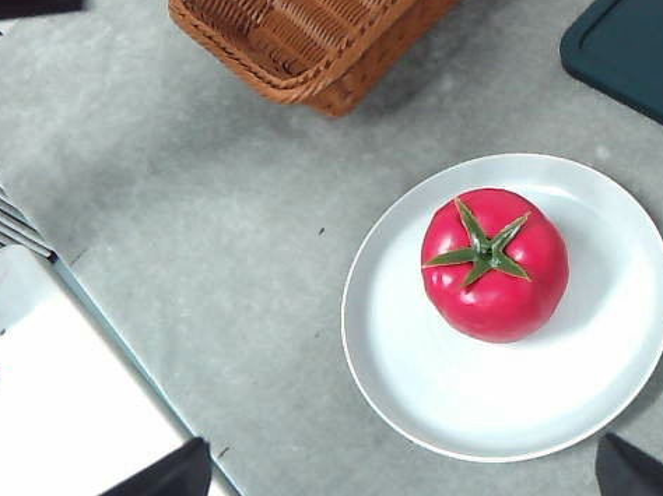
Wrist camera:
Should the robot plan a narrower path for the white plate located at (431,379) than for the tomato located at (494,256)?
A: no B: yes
A
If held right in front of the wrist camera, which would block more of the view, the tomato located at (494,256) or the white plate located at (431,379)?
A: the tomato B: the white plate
B
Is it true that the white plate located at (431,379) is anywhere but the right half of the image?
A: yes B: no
B
